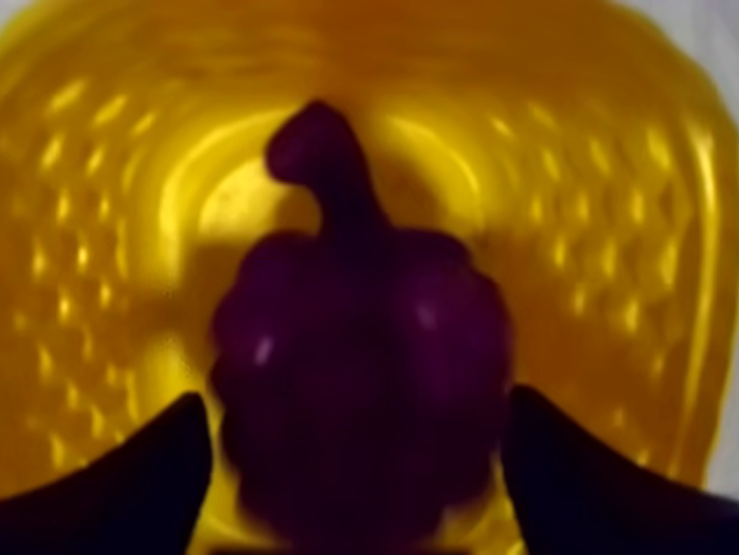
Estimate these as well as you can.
Which is closest to the camera between point [429, 201] and point [722, 434]?
A) point [722, 434]
B) point [429, 201]
B

For this image, determine the depth of point [722, 129].
A) 20.4 centimetres
B) 13.9 centimetres
A

Compute the depth of point [195, 205] in camera coordinates.
A) 9.4 centimetres
B) 35.2 centimetres
C) 18.2 centimetres
C

